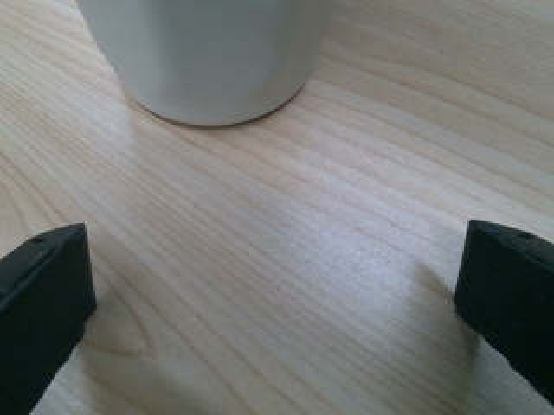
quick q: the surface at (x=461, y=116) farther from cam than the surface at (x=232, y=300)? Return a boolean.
True

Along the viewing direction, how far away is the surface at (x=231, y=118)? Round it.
~12 cm

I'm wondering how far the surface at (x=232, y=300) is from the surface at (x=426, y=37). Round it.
~12 cm

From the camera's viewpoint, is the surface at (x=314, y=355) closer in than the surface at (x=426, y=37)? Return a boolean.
True

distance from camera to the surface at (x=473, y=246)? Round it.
~8 cm

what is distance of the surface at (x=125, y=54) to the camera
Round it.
~10 cm

